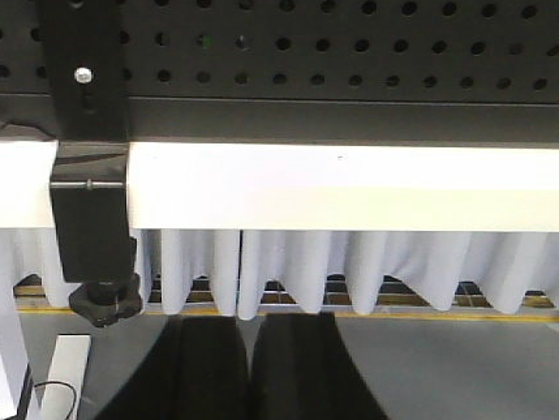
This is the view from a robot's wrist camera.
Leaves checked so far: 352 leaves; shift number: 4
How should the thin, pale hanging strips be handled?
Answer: Move them gently by their edges so they don't crease or tear.
Report the depth value at the black bracket at (86, 106). A rough figure will do.
Answer: Around 10 inches.
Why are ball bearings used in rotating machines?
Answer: They reduce friction between moving parts so shafts can turn smoothly.
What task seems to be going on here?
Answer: The gripper seems to be reaching toward a row of pale hanging leaves, though the exact task isn't clear.
The surface at (1, 68) and the surface at (530, 380): which of them is farther from the lens?
Answer: That's the surface at (530, 380).
Work out whether the surface at (39, 148) or the surface at (429, 243) is the more distant one.
Answer: The surface at (429, 243), I'd say.
How much distance separates the camera from the surface at (213, 285)? A rough figure will do.
Answer: Looks like 46 inches.
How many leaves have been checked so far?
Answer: So far, 352 leaves have been checked.
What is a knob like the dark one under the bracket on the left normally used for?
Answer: Tightening or loosening a clamp
